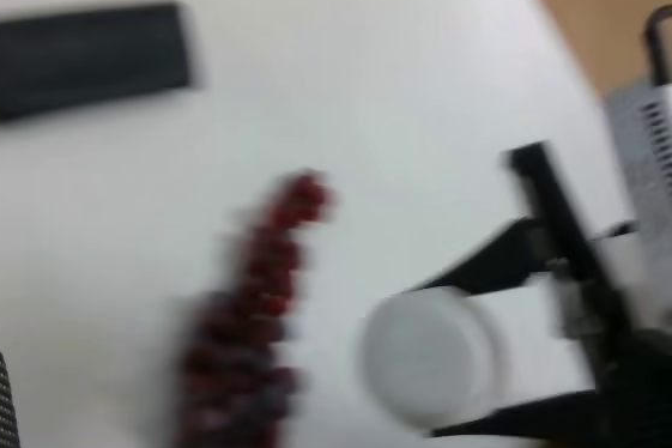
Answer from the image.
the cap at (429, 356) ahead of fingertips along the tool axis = 9.6 cm.
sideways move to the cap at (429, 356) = 4.1 cm right.
